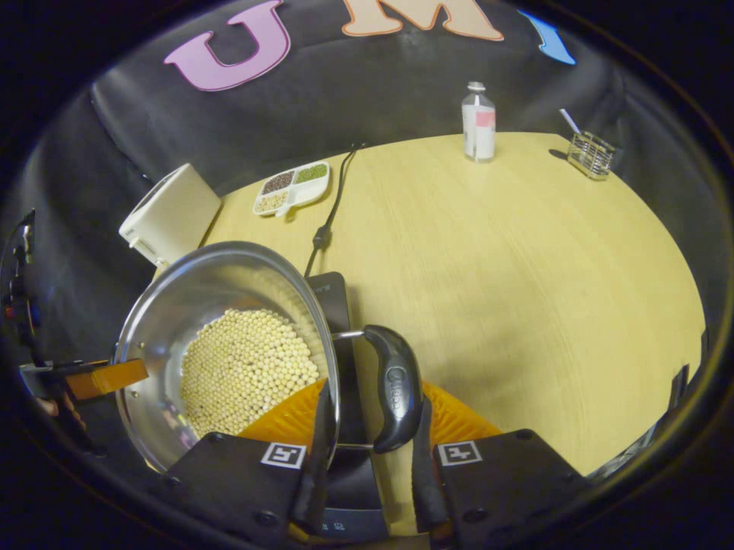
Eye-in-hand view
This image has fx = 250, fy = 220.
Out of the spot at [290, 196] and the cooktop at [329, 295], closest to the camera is the cooktop at [329, 295].
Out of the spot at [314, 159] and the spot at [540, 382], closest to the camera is the spot at [540, 382].
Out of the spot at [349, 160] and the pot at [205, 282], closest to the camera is the pot at [205, 282].
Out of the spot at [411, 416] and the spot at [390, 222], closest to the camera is the spot at [411, 416].
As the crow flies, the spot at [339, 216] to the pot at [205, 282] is 24.6 centimeters.
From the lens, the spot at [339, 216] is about 39.6 centimeters away.
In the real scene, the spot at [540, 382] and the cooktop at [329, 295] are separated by 25.1 centimeters, point to point.
